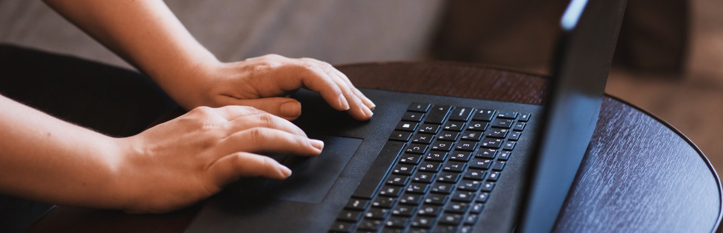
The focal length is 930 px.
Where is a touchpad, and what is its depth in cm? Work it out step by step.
Position in the image: (313, 171)
Edges: (269, 197), (361, 139)
Apparent size = sqrt((361 - 269)^2 + (197 - 139)^2) = 109 px
True size: about 11.1 cm
Depth = focal length * true size / apparent size = 930 * 11.1 / 109 = 94.7 cm
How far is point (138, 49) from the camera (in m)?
1.149
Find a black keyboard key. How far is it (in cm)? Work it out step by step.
Position in the image: (378, 169)
Edges: (359, 197), (397, 142)
Apparent size = sqrt((397 - 359)^2 + (197 - 142)^2) = 67 px
True size: about 6.9 cm
Depth = focal length * true size / apparent size = 930 * 6.9 / 67 = 95.8 cm
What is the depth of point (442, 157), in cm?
96.0
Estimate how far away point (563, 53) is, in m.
0.750
